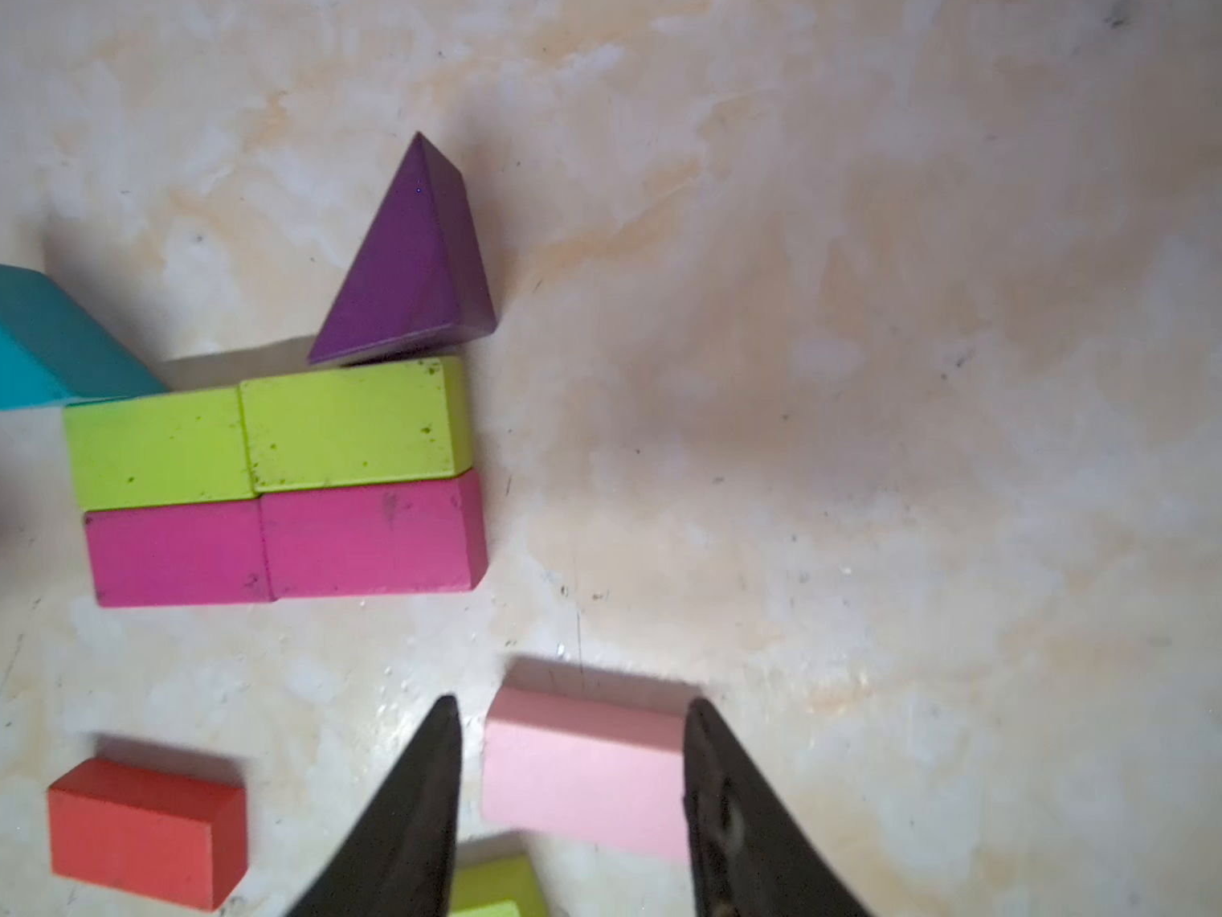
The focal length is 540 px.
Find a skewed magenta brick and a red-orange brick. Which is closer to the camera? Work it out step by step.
Skewed magenta brick: at (365, 540), depth ≈ 14.8 cm
Red-orange brick: at (150, 834), depth ≈ 16.8 cm
Depths: 14.8 < 16.8
Closer: skewed magenta brick
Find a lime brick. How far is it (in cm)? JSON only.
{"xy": [156, 449], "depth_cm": 15.6}
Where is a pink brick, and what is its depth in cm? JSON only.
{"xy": [584, 764], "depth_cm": 14.3}
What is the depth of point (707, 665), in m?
0.151
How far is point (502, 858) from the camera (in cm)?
16.5
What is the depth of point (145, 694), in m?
0.183
